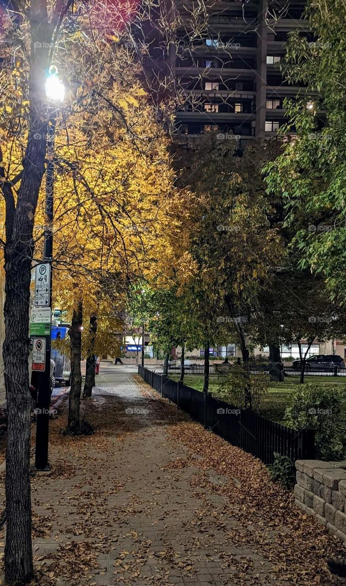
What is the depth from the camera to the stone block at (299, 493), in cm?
631.8
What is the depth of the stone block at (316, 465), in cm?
609.8
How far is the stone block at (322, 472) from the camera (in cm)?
577.7
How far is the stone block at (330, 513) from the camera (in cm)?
548.0
